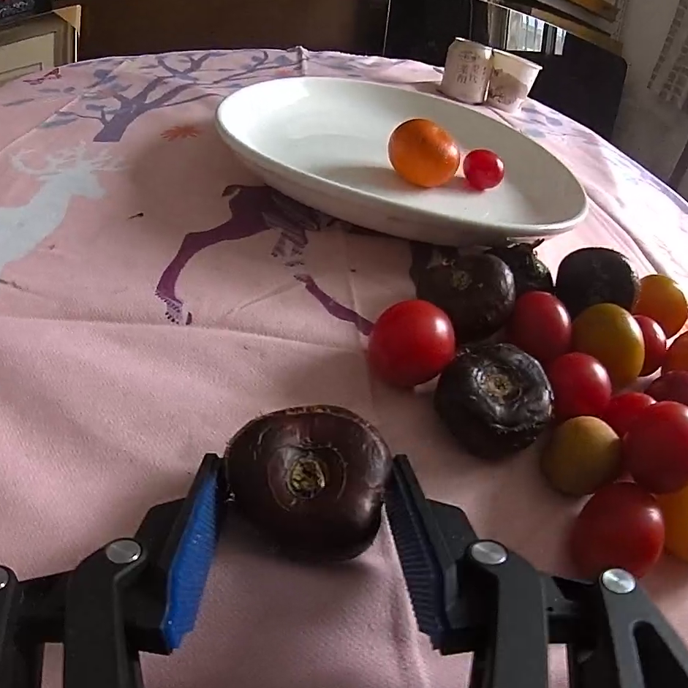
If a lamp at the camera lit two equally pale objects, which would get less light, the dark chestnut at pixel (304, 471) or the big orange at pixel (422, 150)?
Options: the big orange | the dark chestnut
the big orange

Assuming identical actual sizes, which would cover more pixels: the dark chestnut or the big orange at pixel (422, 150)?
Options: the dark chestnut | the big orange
the dark chestnut

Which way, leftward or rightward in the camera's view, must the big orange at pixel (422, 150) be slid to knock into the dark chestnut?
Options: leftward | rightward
leftward

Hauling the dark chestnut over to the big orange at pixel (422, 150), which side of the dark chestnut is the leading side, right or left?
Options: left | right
right

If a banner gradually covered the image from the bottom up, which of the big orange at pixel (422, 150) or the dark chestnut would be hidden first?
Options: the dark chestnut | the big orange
the dark chestnut

